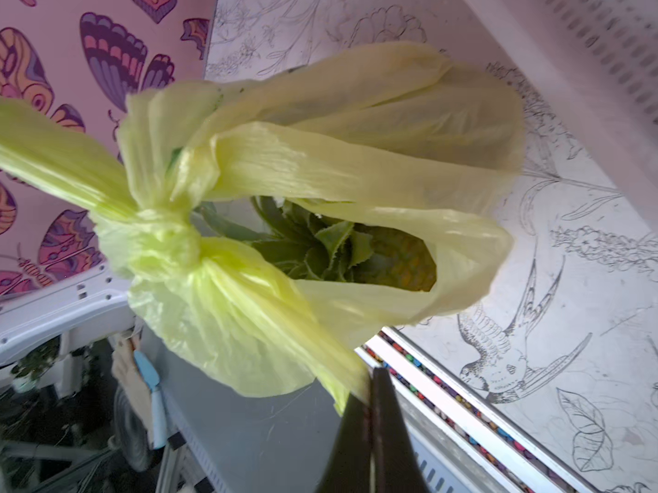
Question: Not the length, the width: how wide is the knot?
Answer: 2.4 cm

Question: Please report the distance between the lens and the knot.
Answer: 10.1 cm

